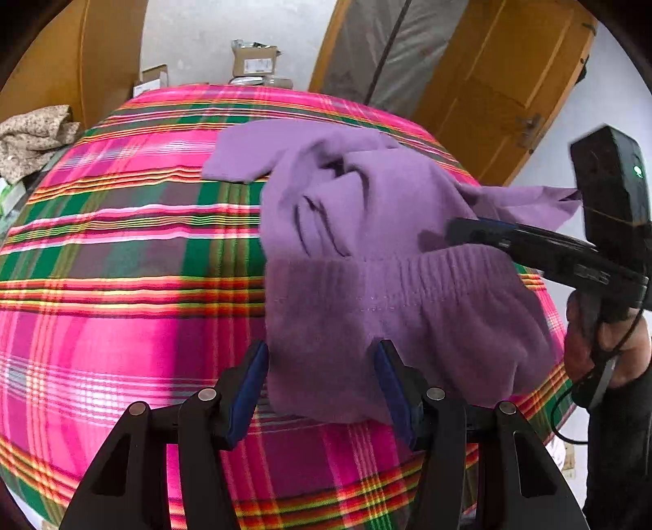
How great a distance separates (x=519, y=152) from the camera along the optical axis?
0.72m

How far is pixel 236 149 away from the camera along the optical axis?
0.24 m

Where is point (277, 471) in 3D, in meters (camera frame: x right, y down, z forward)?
(-0.025, 0.104, 0.105)

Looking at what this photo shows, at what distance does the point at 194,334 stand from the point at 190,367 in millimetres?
21

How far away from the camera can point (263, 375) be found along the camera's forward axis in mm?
105

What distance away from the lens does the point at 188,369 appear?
4.90 inches

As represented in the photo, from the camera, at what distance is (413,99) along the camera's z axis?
55.56 inches

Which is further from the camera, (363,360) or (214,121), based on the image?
(214,121)

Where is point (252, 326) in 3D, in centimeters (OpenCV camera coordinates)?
(-4.5, 2.9, 15.1)

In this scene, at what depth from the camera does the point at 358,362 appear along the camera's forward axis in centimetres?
12.0

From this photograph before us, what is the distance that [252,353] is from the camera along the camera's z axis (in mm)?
103

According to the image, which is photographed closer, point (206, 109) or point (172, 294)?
point (172, 294)

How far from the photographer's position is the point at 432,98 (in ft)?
4.19

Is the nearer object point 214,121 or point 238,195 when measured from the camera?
point 238,195

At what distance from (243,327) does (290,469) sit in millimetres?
91

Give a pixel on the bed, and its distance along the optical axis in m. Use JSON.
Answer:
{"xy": [122, 245], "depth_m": 0.152}

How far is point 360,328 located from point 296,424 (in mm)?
66

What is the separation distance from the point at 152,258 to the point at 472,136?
142.5 cm
